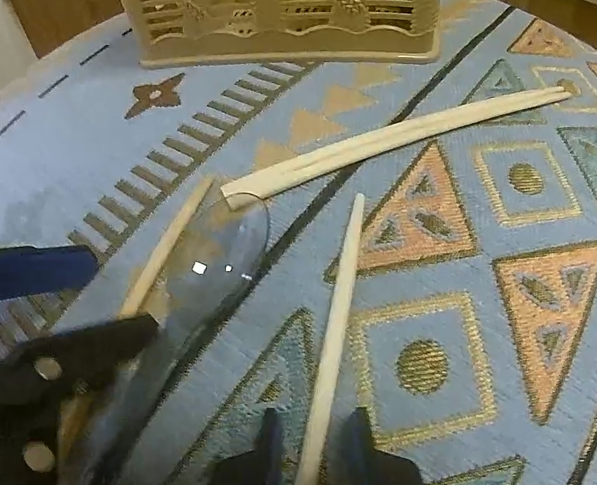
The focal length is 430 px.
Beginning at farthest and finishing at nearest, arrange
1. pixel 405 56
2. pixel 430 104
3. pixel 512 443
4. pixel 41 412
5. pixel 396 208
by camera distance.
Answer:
pixel 405 56 > pixel 430 104 > pixel 396 208 > pixel 512 443 > pixel 41 412

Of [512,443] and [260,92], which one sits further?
[260,92]

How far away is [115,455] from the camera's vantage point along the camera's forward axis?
0.399 feet

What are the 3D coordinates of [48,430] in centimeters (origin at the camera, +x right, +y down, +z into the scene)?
(-6.2, 4.3, 8.5)

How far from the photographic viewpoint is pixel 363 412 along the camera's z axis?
0.382 feet

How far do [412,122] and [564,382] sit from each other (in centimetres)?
12.9

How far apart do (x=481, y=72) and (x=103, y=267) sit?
0.22 meters

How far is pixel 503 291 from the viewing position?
5.61 inches

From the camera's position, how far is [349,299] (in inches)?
5.63

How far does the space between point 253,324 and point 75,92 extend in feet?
0.72

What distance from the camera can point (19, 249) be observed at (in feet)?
0.43

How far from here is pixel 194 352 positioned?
5.53 inches

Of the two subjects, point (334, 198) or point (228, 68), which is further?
point (228, 68)

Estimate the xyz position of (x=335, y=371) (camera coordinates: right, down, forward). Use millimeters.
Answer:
(11, 40, 130)

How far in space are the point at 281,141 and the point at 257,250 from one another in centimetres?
6.1

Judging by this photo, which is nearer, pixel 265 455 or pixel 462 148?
pixel 265 455

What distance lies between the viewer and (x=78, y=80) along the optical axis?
10.37 inches

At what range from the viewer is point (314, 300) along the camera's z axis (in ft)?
0.48

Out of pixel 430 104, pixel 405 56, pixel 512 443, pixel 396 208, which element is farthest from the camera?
pixel 405 56

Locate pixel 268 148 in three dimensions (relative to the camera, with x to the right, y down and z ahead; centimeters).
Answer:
(-1.4, -4.3, 19.3)

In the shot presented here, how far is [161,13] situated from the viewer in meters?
0.22

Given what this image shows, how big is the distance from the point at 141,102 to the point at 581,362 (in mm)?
249

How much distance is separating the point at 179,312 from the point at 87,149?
4.84 inches
